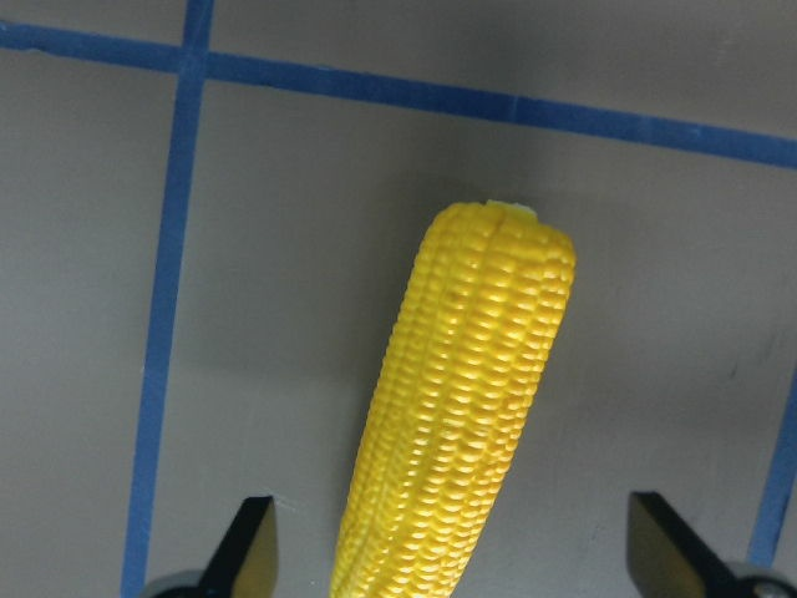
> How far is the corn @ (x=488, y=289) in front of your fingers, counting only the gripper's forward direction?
0.9 cm
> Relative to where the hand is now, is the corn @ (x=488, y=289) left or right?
right
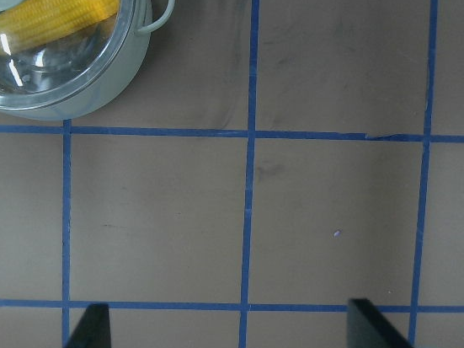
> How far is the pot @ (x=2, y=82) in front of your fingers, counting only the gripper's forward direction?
26.6 cm
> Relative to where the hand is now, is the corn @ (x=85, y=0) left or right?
left
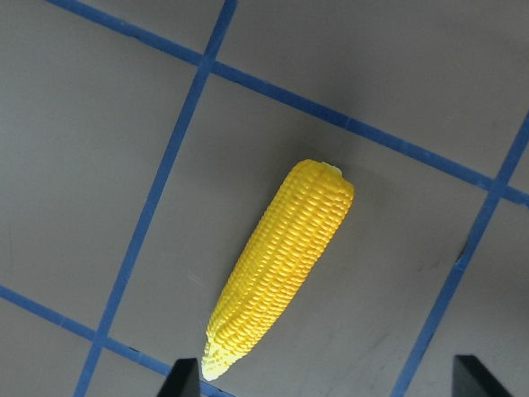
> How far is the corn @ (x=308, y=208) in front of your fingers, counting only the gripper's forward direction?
11.8 cm
